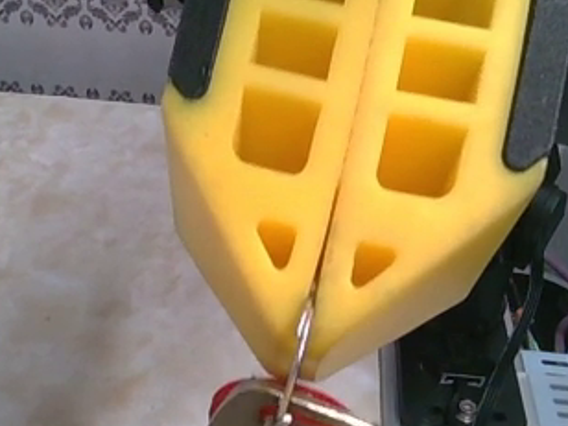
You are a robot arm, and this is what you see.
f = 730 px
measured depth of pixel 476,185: 9.3cm
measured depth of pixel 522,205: 9.5cm
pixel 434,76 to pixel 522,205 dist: 2.1cm
